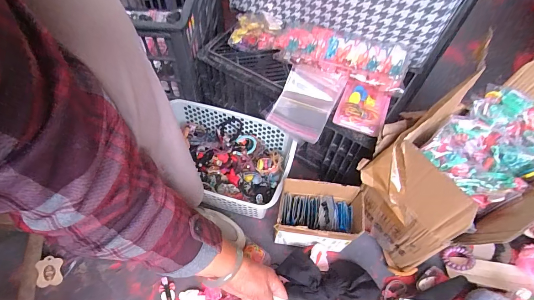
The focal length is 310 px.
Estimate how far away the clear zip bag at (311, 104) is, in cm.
52.9
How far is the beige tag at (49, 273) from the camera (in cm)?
58.8
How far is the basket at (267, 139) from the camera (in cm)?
64.0
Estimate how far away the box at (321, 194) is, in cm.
55.9
